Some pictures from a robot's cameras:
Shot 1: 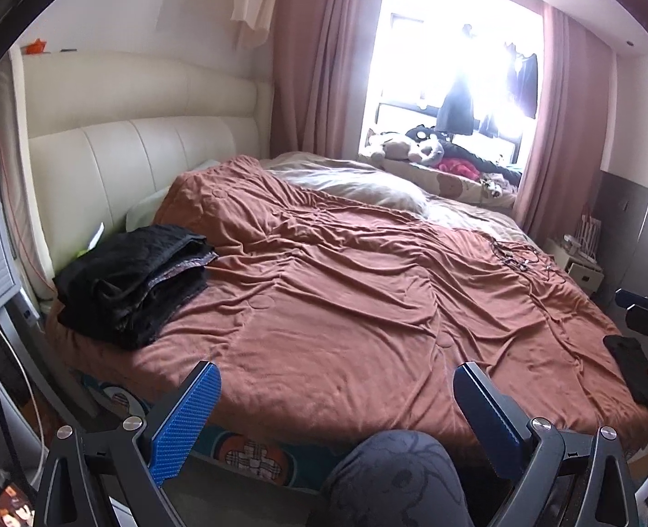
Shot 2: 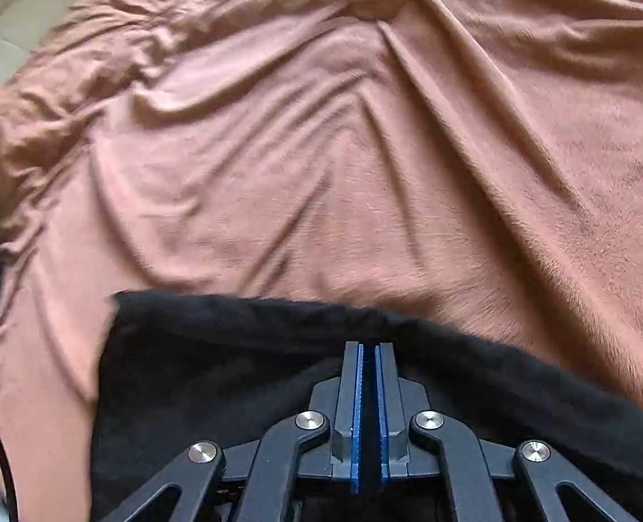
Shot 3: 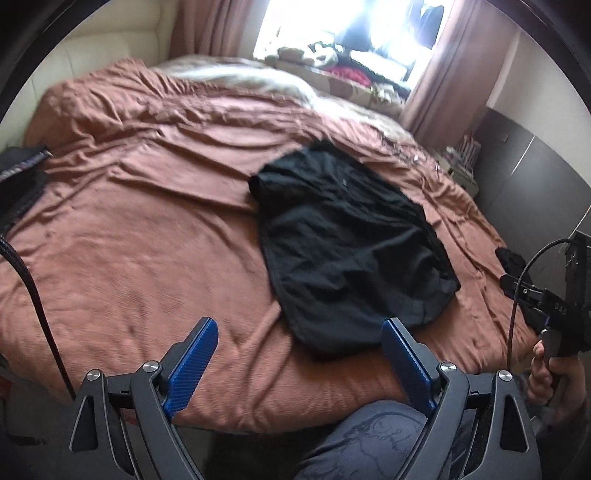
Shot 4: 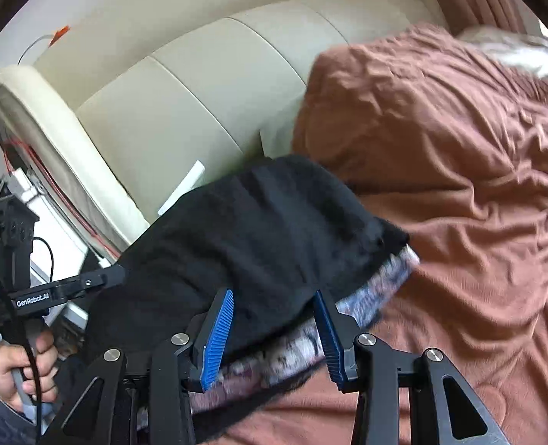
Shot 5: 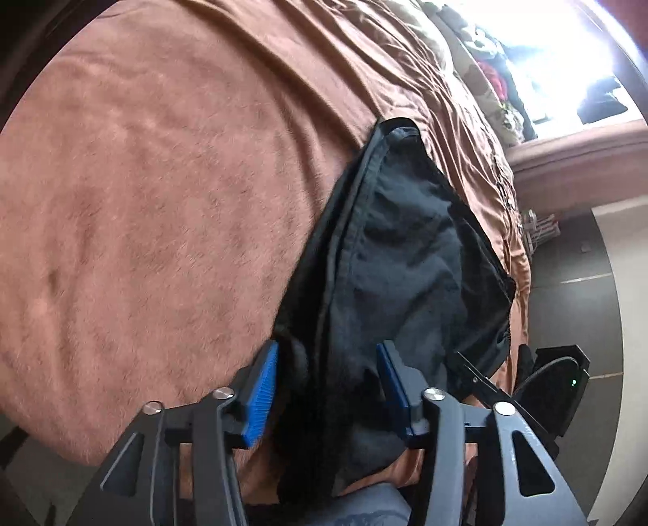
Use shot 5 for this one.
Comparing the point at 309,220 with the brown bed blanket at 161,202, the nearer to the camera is the brown bed blanket at 161,202.
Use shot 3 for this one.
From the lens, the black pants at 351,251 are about 11 inches away.
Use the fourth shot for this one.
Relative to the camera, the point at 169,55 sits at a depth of 18 inches.
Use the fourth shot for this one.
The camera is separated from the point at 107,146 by 18 inches.
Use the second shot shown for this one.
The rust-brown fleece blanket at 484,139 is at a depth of 6 inches.
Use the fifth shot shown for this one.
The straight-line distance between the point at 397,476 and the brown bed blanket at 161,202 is 10 inches.
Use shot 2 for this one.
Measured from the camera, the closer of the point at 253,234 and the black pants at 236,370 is the black pants at 236,370.
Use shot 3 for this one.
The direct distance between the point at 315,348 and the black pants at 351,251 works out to 6 inches.
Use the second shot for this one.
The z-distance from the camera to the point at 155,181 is 9 inches.
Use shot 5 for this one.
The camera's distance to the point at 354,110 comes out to 8 inches.
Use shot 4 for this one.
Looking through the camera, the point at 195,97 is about 19 inches away.
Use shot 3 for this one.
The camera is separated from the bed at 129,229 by 9 inches.
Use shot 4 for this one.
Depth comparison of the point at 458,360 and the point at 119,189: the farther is the point at 119,189.
